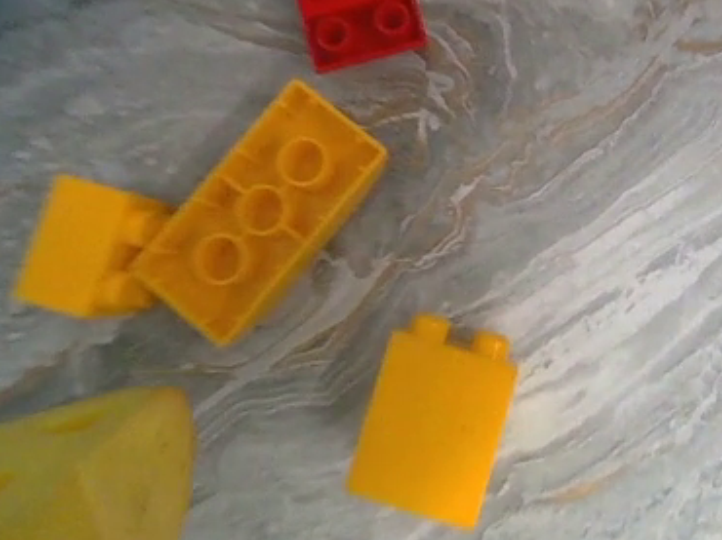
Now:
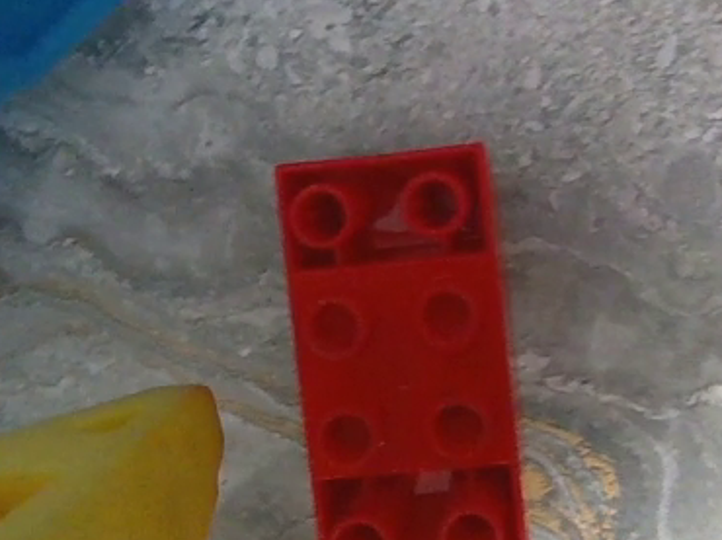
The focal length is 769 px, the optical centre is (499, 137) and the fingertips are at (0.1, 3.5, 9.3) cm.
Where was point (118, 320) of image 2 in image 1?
[175, 1]
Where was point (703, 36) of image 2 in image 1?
out of view
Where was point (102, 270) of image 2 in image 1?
out of view
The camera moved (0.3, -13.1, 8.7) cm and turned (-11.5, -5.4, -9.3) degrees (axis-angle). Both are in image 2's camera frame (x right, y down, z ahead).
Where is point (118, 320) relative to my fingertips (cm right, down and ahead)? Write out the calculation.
Match in image 1: (175, 1)
Lens distortion: small
Without the rotation = (175, 1) rotated by (11.5, 5.4, 9.3) degrees = (279, -206)
Disparity in y = -206 - 320 = -526 px
Pixels from centre = -206 - 137 = -343 px
Depth = (focal length * move down - pixels from centre * move ahead) / disparity = (769 * (-13.1) - (-343) * 8.7) / (-526) = (-10073.9 - (-2984.1)) / (-526) = -7089.8 / (-526) = 13.5 cm
Right of the camera = (x - centre x) * depth / focal length = (118 - 499) * 13.5 / 769 = -6.7 cm
Down from the camera = (y - centre y) * depth / focal length = (320 - 137) * 13.5 / 769 = 3.2 cm
From the fingertips = (right, down, depth) - fingertips = (-6.7, 3.2, 13.5) - (0.1, 3.5, 9.3) = (-6.8, -0.3, 4.2) cm
Is that point where the fingertips would close? no
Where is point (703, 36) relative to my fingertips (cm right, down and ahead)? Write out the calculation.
Match in image 1: out of view, so can't triangulate
Depth by eye ~ 12.8 cm
Right of the camera = (x - centre x) * depth / focal length = (703 - 499) * 12.8 / 769 = 3.4 cm
Down from the camera = (y - centre y) * depth / focal length = (36 - 137) * 12.8 / 769 = -1.7 cm
From the fingertips = (right, down, depth) - fingertips = (3.4, -1.7, 12.8) - (0.1, 3.5, 9.3) = (3.3, -5.2, 3.5) cm
Is that point where the fingertips would close? no
